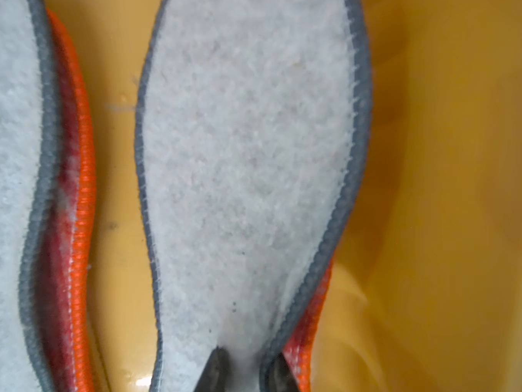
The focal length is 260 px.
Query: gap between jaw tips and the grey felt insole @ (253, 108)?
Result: 3.2 inches
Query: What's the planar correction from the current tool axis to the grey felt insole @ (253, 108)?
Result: right: 0.1 inches / up: 3.1 inches
